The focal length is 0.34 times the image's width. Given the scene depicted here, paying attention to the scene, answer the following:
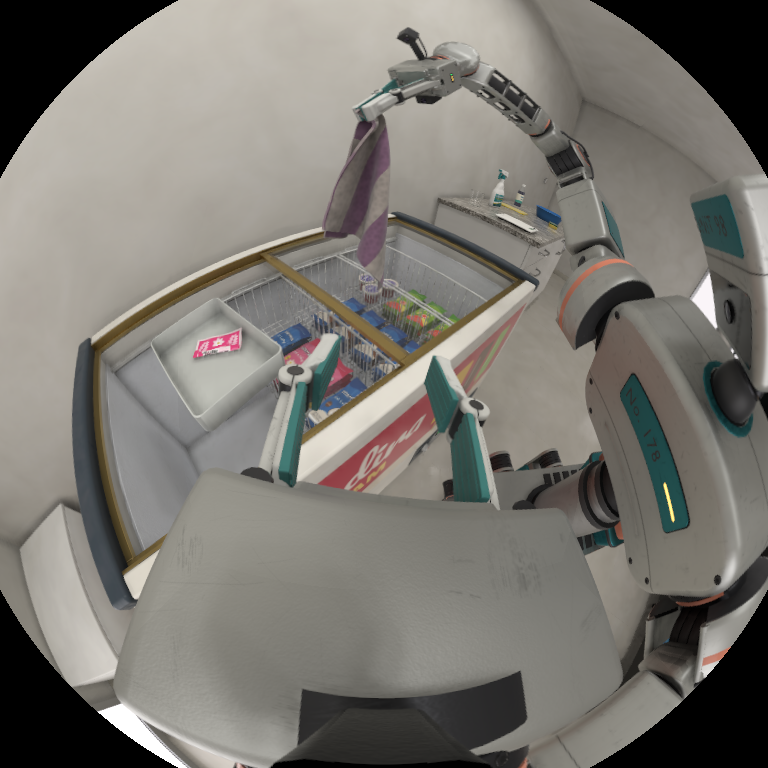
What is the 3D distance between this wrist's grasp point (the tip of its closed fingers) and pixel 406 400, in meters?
0.246

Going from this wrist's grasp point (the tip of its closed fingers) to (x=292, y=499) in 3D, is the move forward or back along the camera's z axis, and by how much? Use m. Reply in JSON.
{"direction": "back", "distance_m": 0.125}

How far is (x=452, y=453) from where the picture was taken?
0.128 metres

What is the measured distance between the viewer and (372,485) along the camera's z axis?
0.766m

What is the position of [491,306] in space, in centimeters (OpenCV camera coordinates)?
(26.7, -19.3, 59.7)

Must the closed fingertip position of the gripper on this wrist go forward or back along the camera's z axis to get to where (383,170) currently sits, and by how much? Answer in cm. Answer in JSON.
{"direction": "forward", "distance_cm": 11.9}

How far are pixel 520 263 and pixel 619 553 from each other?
1831mm

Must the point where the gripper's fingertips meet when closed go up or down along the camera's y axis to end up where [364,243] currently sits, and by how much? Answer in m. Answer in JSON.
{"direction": "up", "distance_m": 0.211}

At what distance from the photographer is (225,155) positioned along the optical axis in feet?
1.421

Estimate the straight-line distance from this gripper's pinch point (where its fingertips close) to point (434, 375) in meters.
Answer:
0.034

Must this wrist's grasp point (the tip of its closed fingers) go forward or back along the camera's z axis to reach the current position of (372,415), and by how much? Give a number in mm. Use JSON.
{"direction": "forward", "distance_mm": 200}

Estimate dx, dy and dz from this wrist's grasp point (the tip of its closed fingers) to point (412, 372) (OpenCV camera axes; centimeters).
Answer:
(4.7, -1.1, 25.8)

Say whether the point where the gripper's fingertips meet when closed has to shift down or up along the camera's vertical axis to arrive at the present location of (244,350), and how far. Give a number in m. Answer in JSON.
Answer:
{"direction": "up", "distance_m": 0.055}

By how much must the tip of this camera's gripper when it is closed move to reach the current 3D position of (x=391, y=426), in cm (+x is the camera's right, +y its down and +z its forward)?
(1.3, 8.4, 29.1)

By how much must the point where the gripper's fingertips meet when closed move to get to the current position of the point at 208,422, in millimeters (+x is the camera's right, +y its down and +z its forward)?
(-259, 65, 153)

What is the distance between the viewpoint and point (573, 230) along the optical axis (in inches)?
13.79

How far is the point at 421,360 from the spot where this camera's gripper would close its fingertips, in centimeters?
28.6

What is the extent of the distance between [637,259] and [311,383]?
4.203m

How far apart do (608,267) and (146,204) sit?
101.8 centimetres

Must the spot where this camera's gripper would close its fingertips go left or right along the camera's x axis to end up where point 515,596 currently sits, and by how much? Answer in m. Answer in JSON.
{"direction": "right", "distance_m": 0.025}
